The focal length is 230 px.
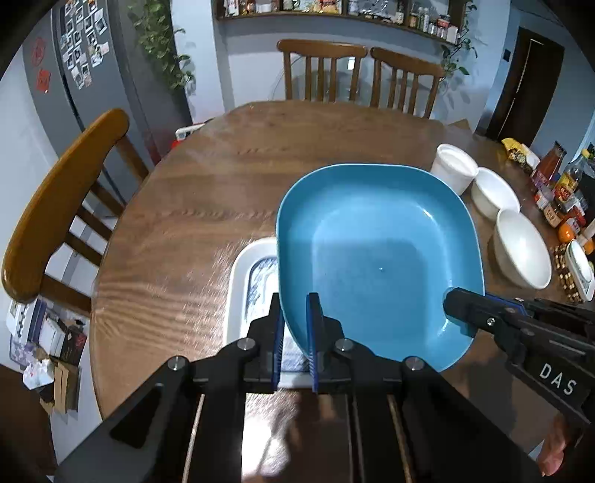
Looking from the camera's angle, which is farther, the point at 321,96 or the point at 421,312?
the point at 321,96

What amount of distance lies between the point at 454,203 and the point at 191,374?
170 mm

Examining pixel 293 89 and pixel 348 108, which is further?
pixel 293 89

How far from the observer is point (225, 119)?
1.514 feet

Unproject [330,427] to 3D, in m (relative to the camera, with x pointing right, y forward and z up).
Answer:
(0.029, 0.154, -0.165)

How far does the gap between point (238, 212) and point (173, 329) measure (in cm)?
16.9

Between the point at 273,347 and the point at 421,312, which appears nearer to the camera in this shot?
the point at 273,347

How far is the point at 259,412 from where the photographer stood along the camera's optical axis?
0.16m

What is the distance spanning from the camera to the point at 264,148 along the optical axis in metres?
0.38

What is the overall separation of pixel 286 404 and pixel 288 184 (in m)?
0.28

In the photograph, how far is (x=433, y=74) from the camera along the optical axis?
0.79 meters

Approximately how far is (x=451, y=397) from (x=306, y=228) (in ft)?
0.40

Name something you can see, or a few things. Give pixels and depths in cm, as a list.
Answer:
- white patterned dish [253, 282]: 22.4 cm
- blue plate [379, 260]: 13.8 cm
- wooden table [208, 193]: 31.6 cm

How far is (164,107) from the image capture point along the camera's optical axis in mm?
884

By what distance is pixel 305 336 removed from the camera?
0.11 metres

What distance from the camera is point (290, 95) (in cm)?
97.3

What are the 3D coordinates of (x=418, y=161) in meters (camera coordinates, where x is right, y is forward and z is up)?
(0.231, 0.376, 0.159)

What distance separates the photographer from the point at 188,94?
0.98 metres
